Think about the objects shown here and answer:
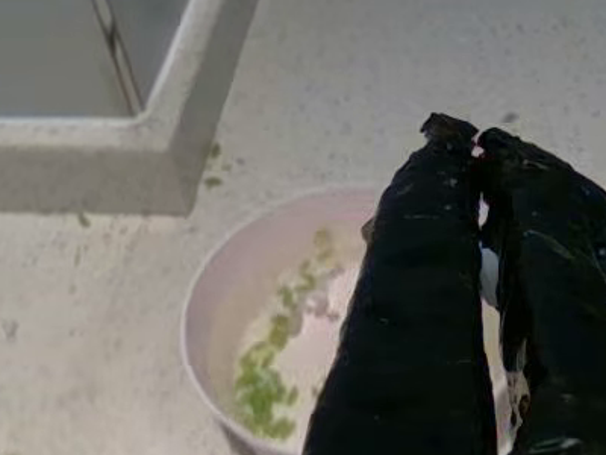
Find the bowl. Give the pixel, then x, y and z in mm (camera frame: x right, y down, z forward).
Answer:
(244, 313), at (-22, 33, 379)

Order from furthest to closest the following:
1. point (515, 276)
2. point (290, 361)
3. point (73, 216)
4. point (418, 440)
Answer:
point (73, 216) → point (290, 361) → point (515, 276) → point (418, 440)

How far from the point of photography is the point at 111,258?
0.440 metres

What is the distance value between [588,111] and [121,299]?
234 millimetres

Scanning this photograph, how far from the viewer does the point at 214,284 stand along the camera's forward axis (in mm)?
368

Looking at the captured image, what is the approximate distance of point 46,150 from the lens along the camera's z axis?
1.436 ft

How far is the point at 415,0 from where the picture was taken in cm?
54.8

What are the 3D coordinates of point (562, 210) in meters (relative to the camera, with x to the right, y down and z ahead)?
(0.031, -0.002, 0.115)

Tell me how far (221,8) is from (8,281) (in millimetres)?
174

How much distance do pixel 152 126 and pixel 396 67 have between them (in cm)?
14.2

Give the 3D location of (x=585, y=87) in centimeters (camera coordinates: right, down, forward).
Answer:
(13.9, -6.9, 48.0)

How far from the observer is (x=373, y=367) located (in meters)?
0.094

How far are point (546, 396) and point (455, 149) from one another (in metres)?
0.049

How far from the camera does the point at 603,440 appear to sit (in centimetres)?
8.5

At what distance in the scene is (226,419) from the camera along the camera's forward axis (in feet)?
1.054

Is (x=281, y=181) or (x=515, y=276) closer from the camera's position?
(x=515, y=276)

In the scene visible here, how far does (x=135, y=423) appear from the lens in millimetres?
379

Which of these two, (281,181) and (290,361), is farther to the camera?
(281,181)
